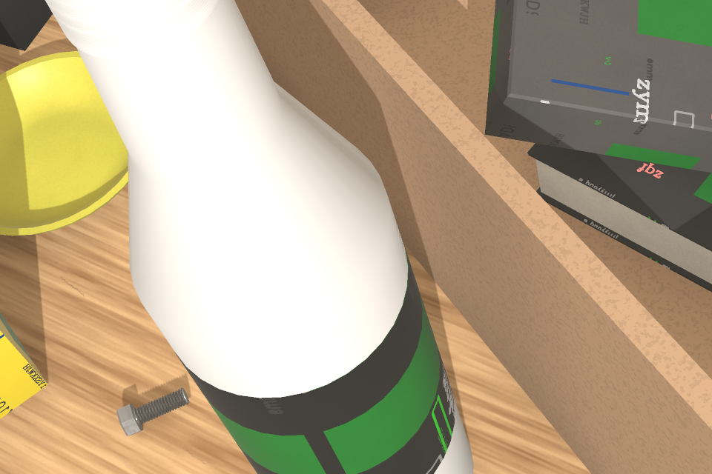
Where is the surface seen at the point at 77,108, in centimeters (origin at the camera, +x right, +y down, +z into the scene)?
(-10.9, -5.0, 50.9)

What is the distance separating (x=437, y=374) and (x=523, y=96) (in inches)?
3.37

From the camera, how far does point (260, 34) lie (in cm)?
46.4

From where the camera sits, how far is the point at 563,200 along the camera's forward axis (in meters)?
0.436

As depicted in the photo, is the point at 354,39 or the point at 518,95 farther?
the point at 518,95

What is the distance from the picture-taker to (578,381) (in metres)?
0.338

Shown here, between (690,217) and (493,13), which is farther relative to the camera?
(493,13)

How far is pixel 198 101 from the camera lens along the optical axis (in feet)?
0.760

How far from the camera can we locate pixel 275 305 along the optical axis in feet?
0.876

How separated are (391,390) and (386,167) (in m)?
0.107

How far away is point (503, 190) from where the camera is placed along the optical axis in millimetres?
304

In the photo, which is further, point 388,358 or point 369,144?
point 369,144

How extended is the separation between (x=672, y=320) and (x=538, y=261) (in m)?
0.118

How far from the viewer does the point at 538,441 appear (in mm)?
397

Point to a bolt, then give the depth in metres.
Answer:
(150, 411), 0.424 metres

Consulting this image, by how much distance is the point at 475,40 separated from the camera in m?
0.487

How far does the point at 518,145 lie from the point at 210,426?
0.473 ft

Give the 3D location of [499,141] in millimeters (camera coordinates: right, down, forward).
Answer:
(51, -34, 459)
